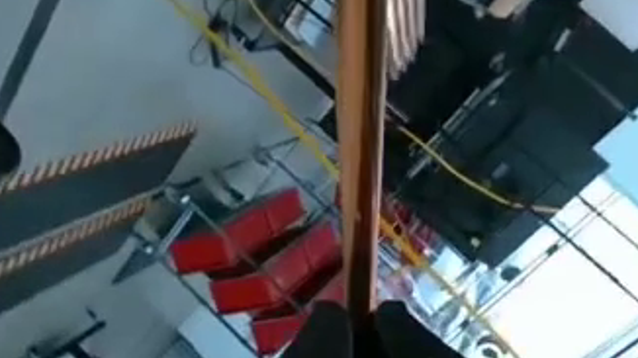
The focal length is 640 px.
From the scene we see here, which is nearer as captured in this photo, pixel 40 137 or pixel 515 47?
pixel 40 137

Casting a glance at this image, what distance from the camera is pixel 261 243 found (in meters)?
3.72

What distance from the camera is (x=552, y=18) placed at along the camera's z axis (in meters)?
2.49

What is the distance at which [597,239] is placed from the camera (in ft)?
11.19

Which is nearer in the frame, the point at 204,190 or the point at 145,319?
the point at 204,190

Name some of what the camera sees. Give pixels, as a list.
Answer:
- copper fork (359, 98)

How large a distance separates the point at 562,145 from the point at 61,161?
191.0 cm

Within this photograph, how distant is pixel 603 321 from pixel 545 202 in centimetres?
145.0

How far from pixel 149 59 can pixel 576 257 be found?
2450 mm

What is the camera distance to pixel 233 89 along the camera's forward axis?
3.26 m

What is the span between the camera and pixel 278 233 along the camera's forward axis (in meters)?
3.87

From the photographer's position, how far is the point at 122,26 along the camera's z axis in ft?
6.75

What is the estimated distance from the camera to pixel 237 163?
14.073 feet

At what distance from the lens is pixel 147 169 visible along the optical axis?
3133 mm

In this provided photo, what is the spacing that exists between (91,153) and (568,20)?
1.92m

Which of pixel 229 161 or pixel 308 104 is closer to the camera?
pixel 308 104

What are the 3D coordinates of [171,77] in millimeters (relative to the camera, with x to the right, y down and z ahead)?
(-611, -415, 2604)

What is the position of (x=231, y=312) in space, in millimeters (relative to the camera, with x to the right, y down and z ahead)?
(-504, 766, 3580)
